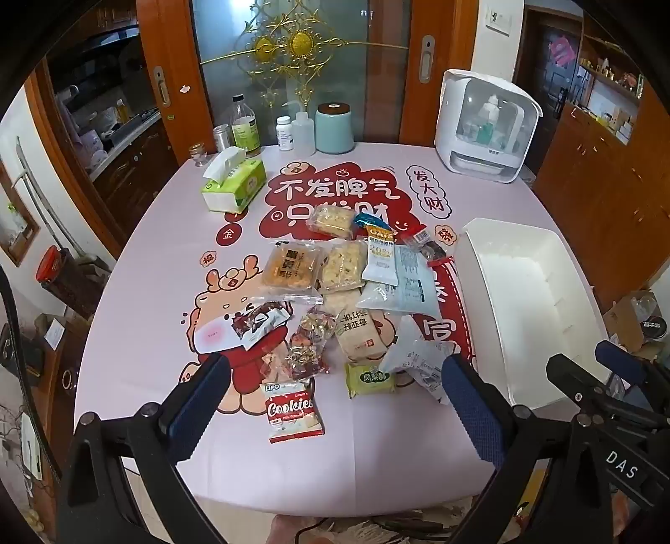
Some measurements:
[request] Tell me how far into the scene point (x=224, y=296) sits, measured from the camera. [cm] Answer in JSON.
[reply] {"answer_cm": 40}
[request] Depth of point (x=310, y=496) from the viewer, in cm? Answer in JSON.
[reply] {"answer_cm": 24}
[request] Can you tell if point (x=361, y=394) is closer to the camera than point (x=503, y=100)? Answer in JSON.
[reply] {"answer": true}
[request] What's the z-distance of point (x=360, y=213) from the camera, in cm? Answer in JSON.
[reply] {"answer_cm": 48}
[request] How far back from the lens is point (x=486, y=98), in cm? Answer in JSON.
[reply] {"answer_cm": 44}
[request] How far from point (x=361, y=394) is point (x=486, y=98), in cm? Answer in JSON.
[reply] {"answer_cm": 73}
